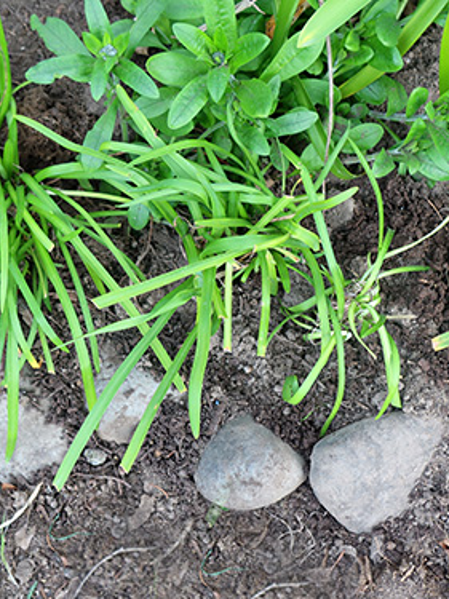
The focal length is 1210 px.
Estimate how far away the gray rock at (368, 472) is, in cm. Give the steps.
Endpoints: (309, 458), (432, 458)
Actual size ≈ 10.5 cm
Apparent size = 432 - 309 = 123 px
Depth = focal length * actual size / apparent size = 1210 * 10.5 / 123 = 103.3 cm
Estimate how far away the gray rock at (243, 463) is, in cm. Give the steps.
Endpoints: (217, 431), (293, 492)
Actual size ≈ 8.3 cm
Apparent size = sqrt((293 - 217)^2 + (492 - 431)^2) = 97 px
Depth = focal length * actual size / apparent size = 1210 * 8.3 / 97 = 103.5 cm
